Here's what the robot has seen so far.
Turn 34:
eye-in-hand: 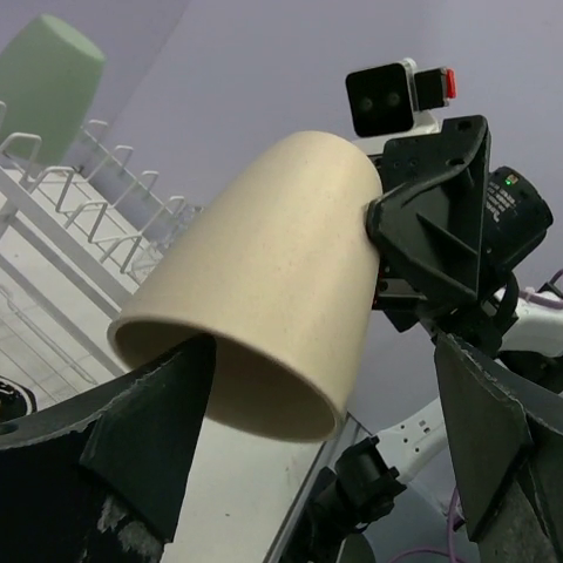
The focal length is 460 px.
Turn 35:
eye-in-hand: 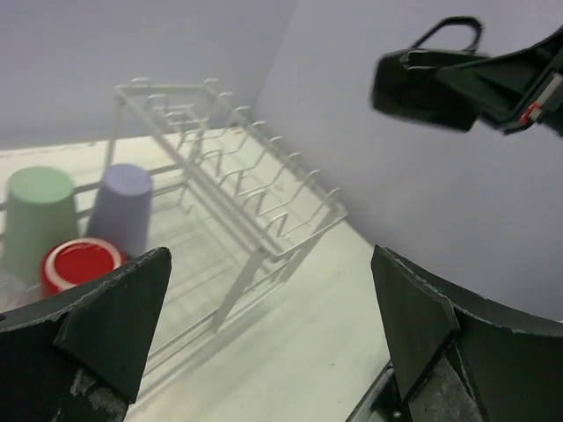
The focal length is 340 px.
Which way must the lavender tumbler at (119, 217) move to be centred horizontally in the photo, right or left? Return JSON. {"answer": "right"}
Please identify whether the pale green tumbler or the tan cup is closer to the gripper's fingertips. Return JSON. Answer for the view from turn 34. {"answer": "tan cup"}
